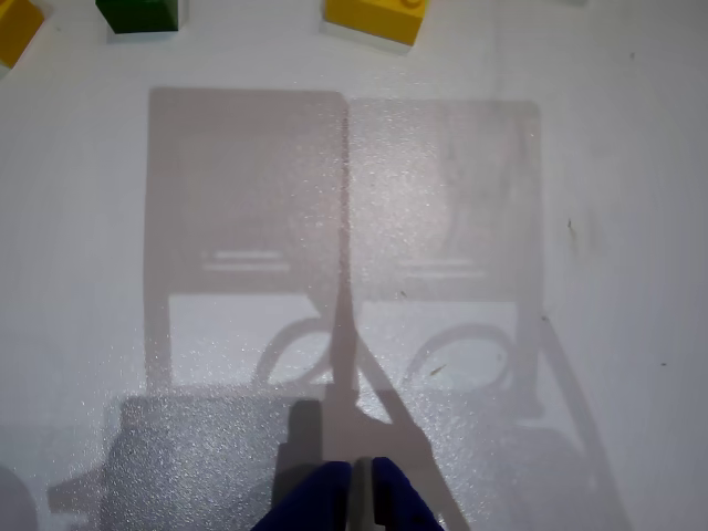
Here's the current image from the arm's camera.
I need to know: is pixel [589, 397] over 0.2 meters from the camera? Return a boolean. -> false
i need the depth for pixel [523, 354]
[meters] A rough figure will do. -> ~0.09 meters
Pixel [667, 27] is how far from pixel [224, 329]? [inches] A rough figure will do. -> ~5 inches
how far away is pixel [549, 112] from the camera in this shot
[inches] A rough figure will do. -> ~4 inches
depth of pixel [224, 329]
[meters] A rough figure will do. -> ~0.08 meters
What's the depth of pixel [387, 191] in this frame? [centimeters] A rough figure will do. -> ~9 centimeters
